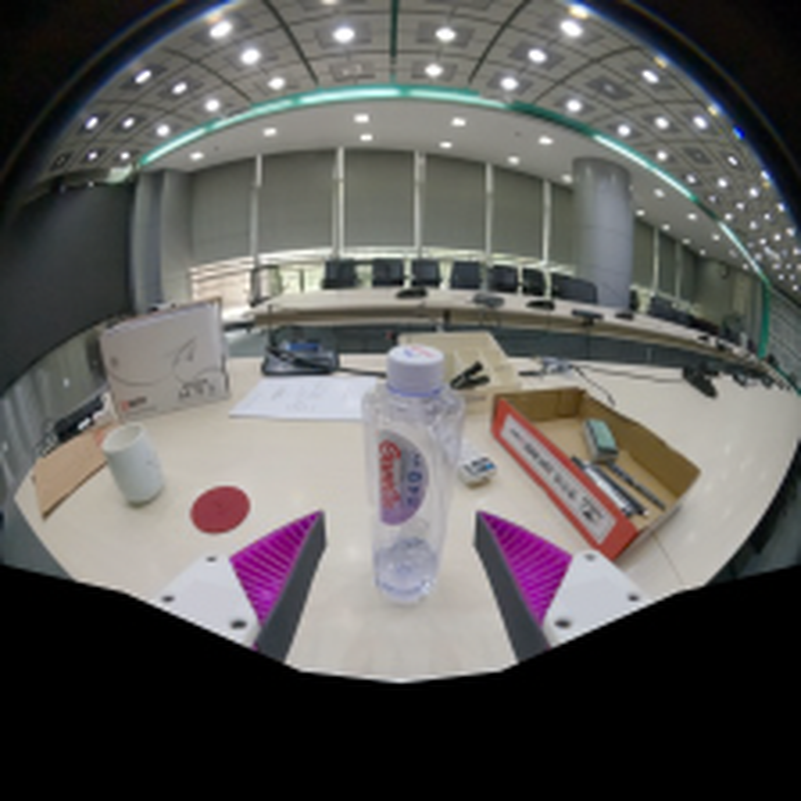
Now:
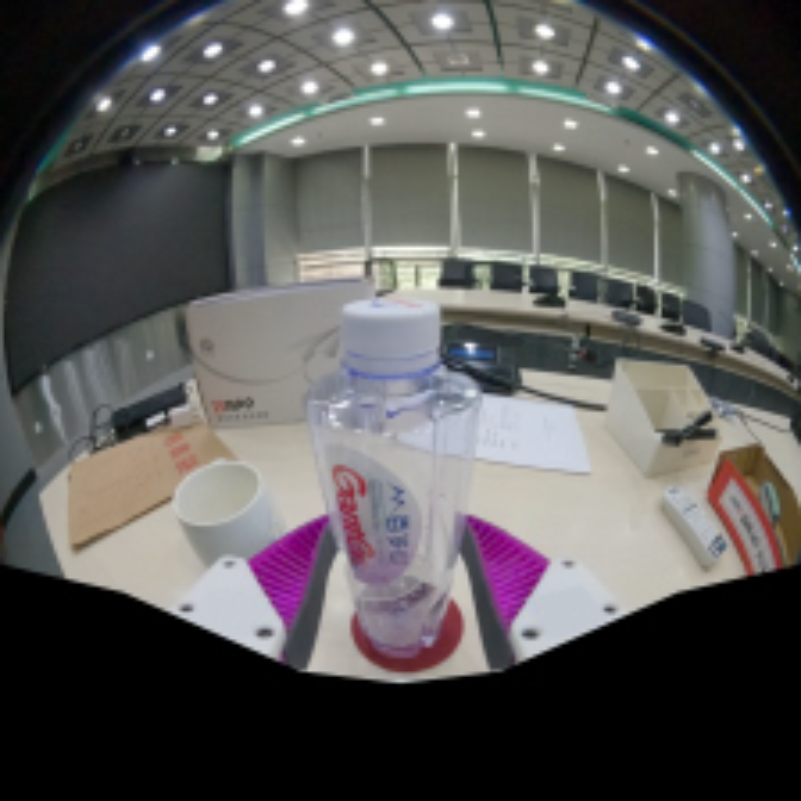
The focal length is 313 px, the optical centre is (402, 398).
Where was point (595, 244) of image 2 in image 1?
[480, 234]
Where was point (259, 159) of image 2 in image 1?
[160, 175]
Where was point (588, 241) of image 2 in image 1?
[472, 231]
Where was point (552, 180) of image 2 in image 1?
[439, 176]
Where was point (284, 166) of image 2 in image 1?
[182, 181]
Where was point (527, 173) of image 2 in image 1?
[413, 171]
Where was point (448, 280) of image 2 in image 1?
[331, 281]
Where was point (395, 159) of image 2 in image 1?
[285, 166]
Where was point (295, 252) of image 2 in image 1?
[188, 266]
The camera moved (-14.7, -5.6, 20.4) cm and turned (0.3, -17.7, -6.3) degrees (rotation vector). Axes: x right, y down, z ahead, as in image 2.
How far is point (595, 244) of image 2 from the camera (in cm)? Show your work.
Match in image 1: (480, 234)
Lens distortion: too large to triangulate
Estimated depth ≈ 401.9 cm
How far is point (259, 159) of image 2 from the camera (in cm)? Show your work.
Match in image 1: (160, 175)
Lens distortion: too large to triangulate
Estimated depth ≈ 324.9 cm
